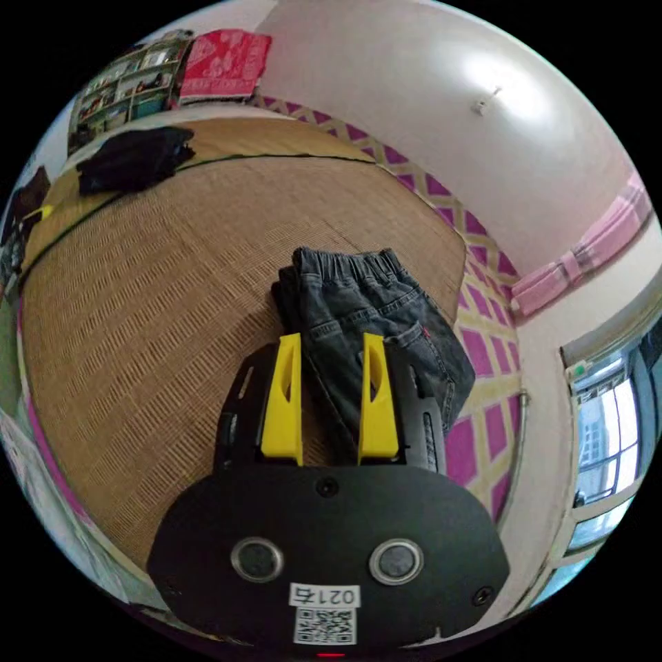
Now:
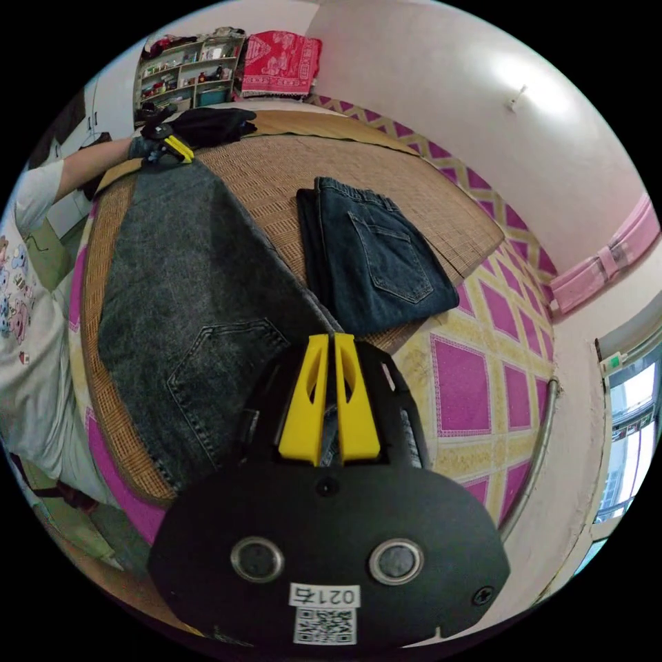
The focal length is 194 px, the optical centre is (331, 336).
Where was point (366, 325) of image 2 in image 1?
hidden
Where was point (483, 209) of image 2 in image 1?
[443, 218]
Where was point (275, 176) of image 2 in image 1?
[224, 243]
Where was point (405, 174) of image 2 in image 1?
[370, 196]
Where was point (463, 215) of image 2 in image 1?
[432, 239]
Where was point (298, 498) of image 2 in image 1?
on the gripper
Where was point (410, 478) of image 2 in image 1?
on the gripper
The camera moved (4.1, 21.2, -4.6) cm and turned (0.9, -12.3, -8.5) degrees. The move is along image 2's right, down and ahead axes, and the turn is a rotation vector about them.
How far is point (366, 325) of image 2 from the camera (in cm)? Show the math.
Match in image 1: hidden, so can't triangulate
Depth ≈ 24.7 cm
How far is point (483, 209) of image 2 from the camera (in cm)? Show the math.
Match in image 1: (443, 218)
Lens distortion: too large to triangulate
Depth ≈ 89.1 cm
